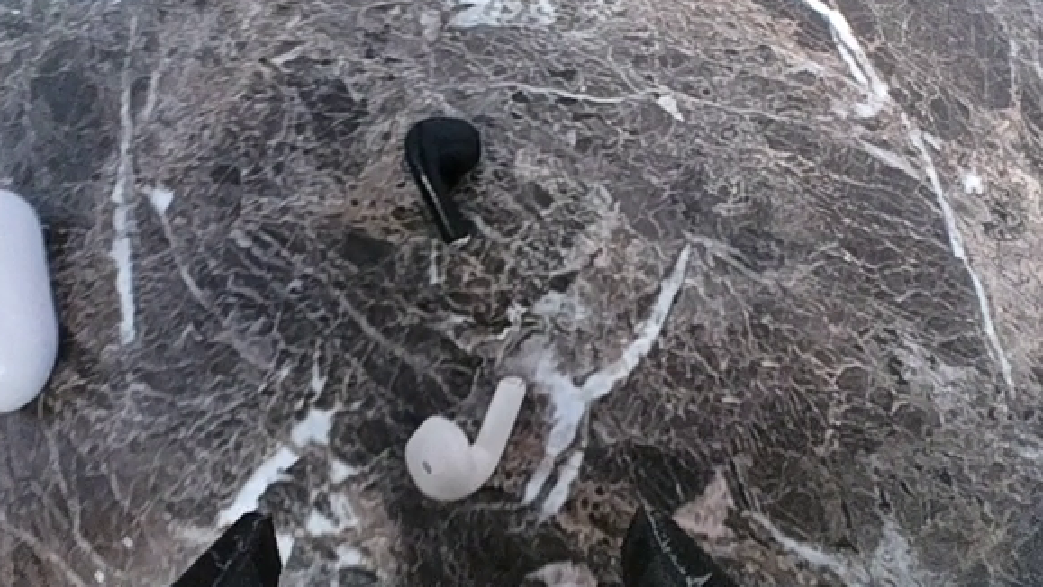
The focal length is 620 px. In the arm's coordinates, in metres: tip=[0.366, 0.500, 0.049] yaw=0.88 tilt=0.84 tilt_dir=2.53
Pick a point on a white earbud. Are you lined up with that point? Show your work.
White earbud: at (449, 467)
Spot straight below the gripper: (465, 530)
Gap right in the picture ≈ -0.004 m
Gap up in the picture ≈ 0.014 m
Picture right, in the arm's axes = (cos(yaw), sin(yaw)) = (cos(0.88), sin(0.88)) = (0.637, 0.771)
Picture up, in the arm's axes = (-sin(yaw), cos(yaw)) = (-0.771, 0.637)
Move = gap right · picture right + gap up · picture up = -0.004 · (0.637, 0.771) + 0.014 · (-0.771, 0.637) = (-0.013, 0.006) m
Goal = tip + move = (0.366, 0.500) + (-0.013, 0.006) = (0.353, 0.506) m
Distance to move = √((-0.013)² + 0.006²) = 0.014 m
Lined up (within 0.02 m)? 0.014 < 0.02, so yes
